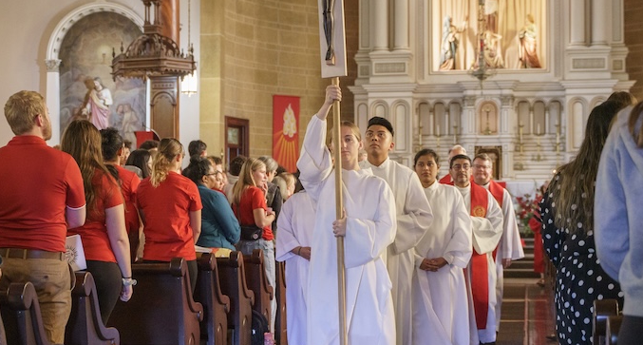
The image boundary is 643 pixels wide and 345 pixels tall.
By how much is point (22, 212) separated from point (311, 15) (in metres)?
16.0

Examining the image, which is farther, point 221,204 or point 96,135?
point 221,204

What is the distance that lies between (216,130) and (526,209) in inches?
208

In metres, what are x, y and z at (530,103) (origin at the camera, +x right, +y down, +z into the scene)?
(3.72, -1.24, 19.71)

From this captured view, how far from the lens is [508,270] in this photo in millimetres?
17513

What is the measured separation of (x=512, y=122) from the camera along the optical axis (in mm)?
19578

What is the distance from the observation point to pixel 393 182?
711cm

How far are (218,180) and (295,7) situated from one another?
39.2 feet

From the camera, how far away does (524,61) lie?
20.0 metres

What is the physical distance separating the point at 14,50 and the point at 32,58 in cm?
34

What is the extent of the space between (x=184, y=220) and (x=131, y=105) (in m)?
11.5

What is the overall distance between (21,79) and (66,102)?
0.87 m

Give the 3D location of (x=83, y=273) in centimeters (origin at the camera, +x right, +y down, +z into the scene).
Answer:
(-119, 50, 537)

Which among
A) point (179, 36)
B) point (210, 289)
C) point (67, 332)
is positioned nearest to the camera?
point (67, 332)

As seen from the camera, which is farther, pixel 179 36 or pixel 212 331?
pixel 179 36

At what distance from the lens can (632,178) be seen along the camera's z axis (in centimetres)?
303

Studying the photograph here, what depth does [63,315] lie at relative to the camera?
504 centimetres

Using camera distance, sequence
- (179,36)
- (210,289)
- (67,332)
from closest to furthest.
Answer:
(67,332)
(210,289)
(179,36)

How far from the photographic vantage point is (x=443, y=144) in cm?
1986

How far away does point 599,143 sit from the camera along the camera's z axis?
4.61 m

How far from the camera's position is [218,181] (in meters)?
8.75

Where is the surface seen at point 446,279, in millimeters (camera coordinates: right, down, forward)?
(937, 805, 8207)
